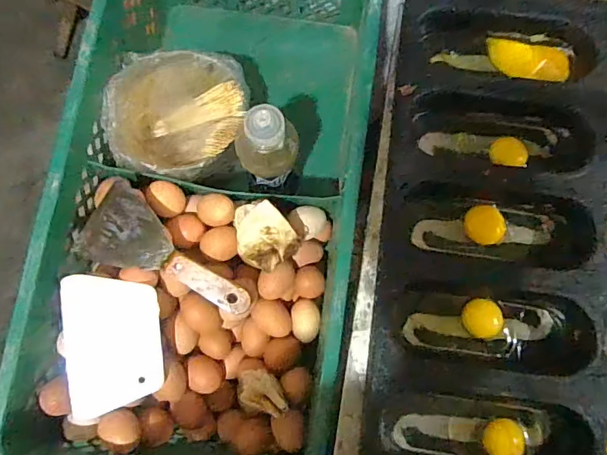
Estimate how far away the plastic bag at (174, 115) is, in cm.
61.9
